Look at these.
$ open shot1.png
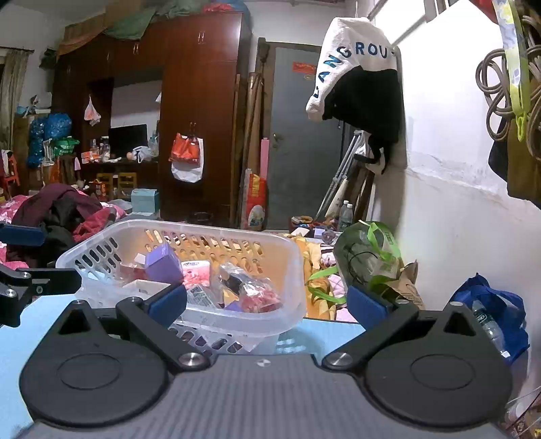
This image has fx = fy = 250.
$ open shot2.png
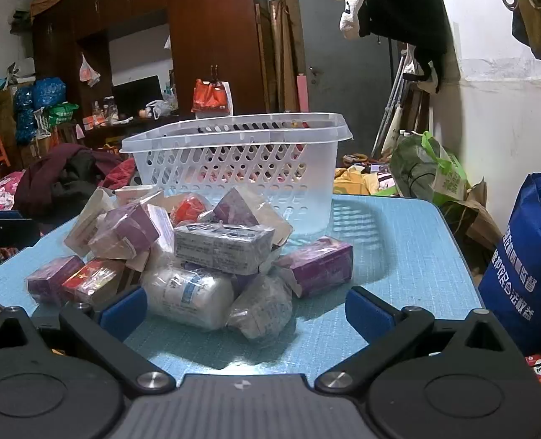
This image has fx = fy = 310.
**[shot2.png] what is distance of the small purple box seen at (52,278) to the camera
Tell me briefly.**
Approximately 24.7 cm.

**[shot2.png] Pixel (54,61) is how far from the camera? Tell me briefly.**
Its depth is about 250.3 cm.

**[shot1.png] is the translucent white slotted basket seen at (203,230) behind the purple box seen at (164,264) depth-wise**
yes

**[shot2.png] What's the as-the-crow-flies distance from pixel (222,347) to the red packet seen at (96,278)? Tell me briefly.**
Approximately 14.6 cm.

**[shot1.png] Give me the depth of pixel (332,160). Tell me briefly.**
Roughly 256.1 cm from the viewpoint.

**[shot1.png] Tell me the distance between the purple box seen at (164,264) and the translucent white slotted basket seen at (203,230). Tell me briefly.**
Roughly 8.9 cm.

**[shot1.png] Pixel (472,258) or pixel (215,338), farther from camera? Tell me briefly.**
I'd go with pixel (472,258).

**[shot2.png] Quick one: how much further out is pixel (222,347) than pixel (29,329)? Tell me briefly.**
It's 16.0 cm farther away.

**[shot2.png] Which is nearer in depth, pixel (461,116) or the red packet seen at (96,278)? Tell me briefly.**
That's the red packet seen at (96,278).

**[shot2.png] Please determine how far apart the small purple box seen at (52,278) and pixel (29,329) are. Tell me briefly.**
Roughly 24.1 cm.

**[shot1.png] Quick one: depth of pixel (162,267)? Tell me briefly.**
The depth is 29.5 cm.

